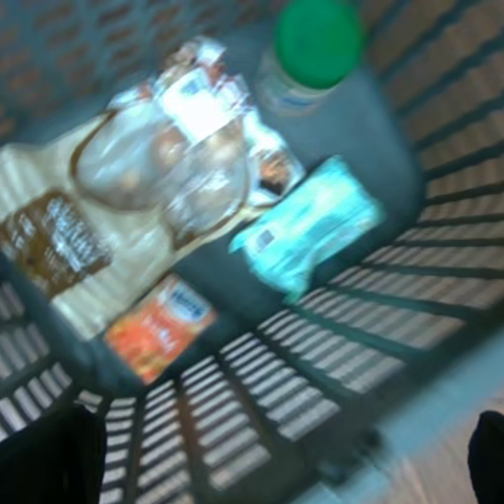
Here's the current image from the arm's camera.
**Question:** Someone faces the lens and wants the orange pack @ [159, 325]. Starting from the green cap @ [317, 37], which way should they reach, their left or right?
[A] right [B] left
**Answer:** A

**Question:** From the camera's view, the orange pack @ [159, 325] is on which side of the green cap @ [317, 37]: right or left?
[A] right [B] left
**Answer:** B

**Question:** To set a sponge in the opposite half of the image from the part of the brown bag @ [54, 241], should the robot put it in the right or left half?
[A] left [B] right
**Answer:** B

